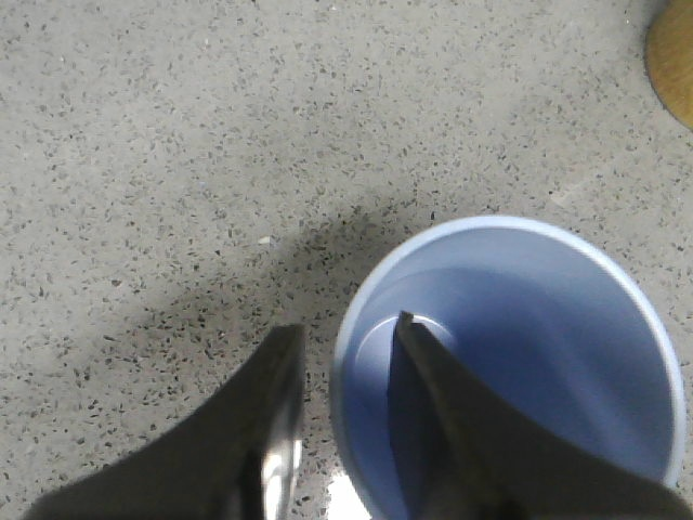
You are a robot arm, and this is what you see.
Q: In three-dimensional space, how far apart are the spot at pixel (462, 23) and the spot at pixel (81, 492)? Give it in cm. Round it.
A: Roughly 25 cm.
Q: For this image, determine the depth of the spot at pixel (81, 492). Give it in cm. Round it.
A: Its depth is about 6 cm.
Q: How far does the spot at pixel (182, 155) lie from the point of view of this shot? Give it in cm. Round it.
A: The camera is 23 cm from the spot at pixel (182, 155).
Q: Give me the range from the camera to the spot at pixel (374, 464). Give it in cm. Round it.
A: I'd say 13 cm.
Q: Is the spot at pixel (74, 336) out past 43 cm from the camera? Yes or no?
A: no
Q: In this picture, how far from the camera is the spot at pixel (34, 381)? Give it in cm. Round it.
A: 20 cm, roughly.
